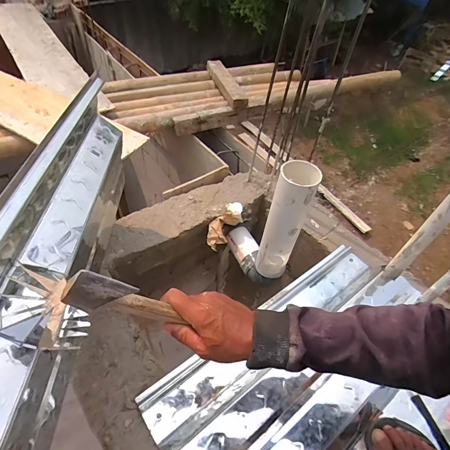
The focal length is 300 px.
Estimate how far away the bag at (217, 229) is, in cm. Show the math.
Endpoints: (242, 205), (207, 244)
True size ≈ 14.7 cm
Apparent size = √((242 - 207)² + (244 - 205)²) = 52 px
Depth = focal length · true size / apparent size = 300 · 14.7 / 52 = 84.8 cm
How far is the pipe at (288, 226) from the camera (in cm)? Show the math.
Endpoints: (308, 161), (261, 276)
True size ≈ 27.3 cm
Apparent size = √((308 - 261)² + (276 - 161)²) = 124 px
Depth = focal length · true size / apparent size = 300 · 27.3 / 124 = 66.0 cm
